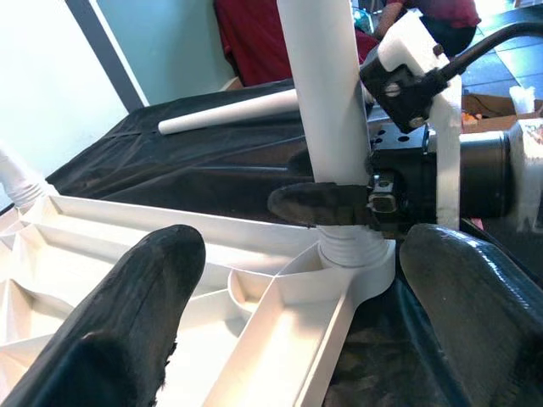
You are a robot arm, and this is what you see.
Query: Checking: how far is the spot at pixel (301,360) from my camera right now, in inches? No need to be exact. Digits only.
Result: 7
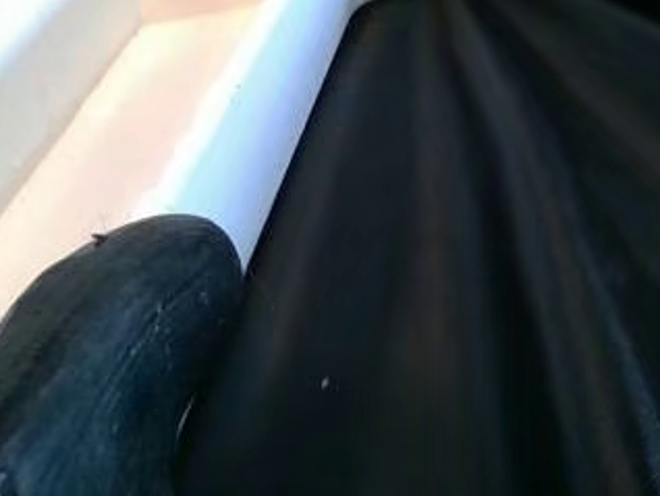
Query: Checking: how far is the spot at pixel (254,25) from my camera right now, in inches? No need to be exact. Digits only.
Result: 6
